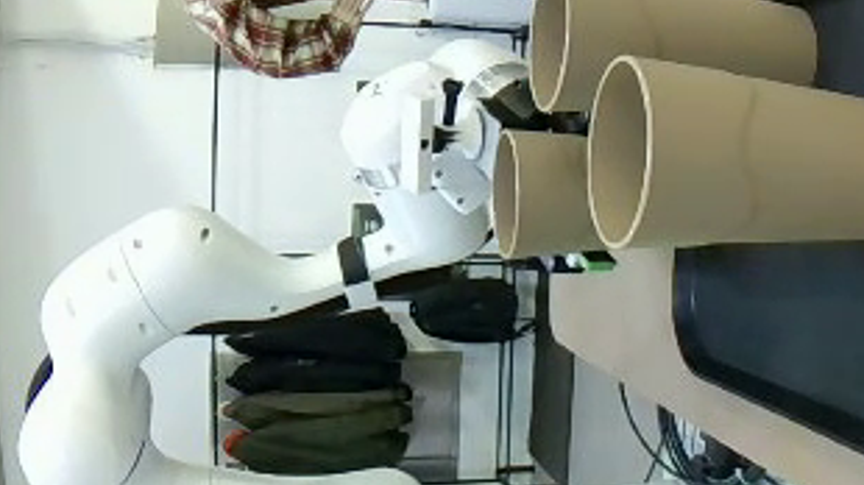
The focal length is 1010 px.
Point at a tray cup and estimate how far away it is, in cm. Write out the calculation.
Pixel: (539, 165)
Opposite edges: (537, 134), (549, 251)
Apparent size = sqrt((549 - 537)**2 + (251 - 134)**2) = 118 px
Actual size ~ 7.8 cm
Distance = focal length * actual size / apparent size = 1010 * 7.8 / 118 = 66.8 cm
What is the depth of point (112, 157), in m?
4.047
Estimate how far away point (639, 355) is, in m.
0.883
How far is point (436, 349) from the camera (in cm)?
437.6
